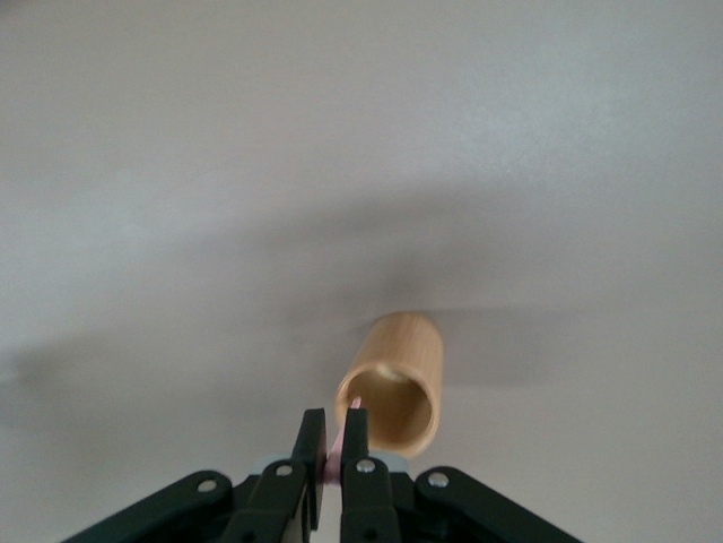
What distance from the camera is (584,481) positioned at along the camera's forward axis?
0.46m

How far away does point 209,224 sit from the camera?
470mm

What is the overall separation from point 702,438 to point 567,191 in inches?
10.97

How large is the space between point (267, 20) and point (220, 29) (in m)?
0.05

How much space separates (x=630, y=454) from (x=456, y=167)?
1.115 ft

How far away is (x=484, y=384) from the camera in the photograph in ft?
1.49

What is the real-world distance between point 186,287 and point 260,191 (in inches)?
5.66

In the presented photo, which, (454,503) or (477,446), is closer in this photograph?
(454,503)

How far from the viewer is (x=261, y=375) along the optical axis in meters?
0.50

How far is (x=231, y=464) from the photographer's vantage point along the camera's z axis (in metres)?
0.54

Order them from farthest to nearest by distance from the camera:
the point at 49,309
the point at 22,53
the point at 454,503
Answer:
the point at 49,309 > the point at 22,53 > the point at 454,503

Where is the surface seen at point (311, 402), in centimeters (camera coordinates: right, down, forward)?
(-6.1, 14.7, 49.8)

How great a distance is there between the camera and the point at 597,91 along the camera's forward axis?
1.221ft

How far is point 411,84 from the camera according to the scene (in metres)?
0.40

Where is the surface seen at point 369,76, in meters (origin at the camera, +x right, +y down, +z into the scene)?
(0.005, -0.182, 0.404)

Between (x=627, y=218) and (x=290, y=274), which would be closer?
(x=627, y=218)

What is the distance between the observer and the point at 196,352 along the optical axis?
51.1cm
